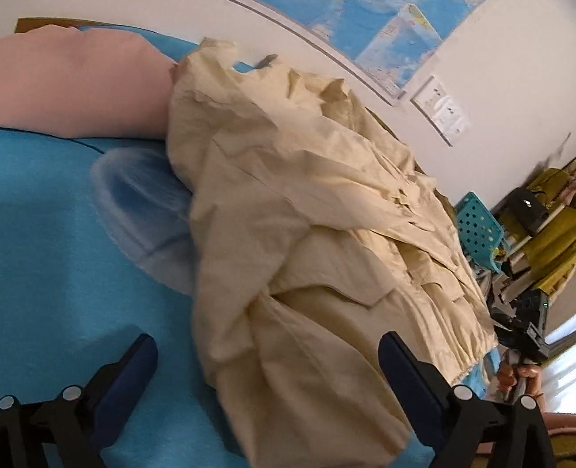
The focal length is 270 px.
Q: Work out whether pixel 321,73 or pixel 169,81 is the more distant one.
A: Pixel 321,73.
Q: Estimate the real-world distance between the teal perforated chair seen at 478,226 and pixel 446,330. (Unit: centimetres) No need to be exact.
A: 85 cm.
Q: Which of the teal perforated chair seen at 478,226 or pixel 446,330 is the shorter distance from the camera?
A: Pixel 446,330.
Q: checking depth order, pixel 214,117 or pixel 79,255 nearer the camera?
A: Pixel 79,255.
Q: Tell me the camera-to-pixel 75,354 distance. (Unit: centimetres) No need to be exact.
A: 8 cm.
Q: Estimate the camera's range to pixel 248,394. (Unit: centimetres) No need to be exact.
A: 10 cm.
